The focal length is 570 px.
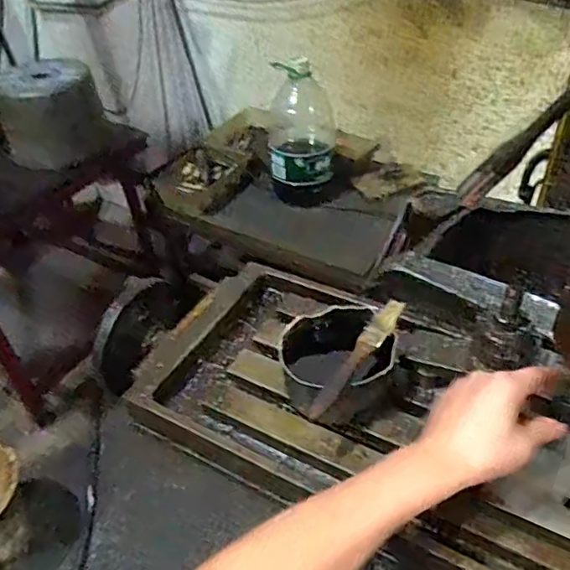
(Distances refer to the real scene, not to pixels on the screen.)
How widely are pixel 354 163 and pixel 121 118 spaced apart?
3.079 feet

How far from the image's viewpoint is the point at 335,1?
164.4 centimetres

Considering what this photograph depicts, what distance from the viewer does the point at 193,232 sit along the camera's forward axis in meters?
1.760

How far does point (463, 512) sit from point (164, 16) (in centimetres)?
195.0

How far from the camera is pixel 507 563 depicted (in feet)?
1.455

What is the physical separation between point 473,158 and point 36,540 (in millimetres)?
1575

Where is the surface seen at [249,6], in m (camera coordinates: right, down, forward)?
(-0.113, -0.883, 1.808)

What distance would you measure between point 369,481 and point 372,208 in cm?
130.2

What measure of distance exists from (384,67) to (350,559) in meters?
1.580

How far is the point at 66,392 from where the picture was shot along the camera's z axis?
173.3 cm

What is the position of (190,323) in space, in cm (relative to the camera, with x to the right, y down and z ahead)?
(-10.8, 4.4, 65.5)

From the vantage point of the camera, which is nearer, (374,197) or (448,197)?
(448,197)

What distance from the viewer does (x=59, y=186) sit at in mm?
1522

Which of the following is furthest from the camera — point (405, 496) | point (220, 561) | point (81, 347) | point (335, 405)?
point (81, 347)

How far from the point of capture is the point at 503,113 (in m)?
1.579

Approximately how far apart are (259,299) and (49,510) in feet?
3.494

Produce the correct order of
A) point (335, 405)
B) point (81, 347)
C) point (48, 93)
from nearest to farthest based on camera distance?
point (335, 405), point (48, 93), point (81, 347)

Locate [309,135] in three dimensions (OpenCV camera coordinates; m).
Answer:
(0.064, -0.389, 1.484)

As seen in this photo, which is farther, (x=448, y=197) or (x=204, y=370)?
(x=448, y=197)

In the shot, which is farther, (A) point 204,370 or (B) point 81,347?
(B) point 81,347

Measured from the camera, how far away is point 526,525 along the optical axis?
1.455 feet

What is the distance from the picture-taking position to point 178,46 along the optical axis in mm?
2042

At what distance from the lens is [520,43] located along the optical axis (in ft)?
4.750
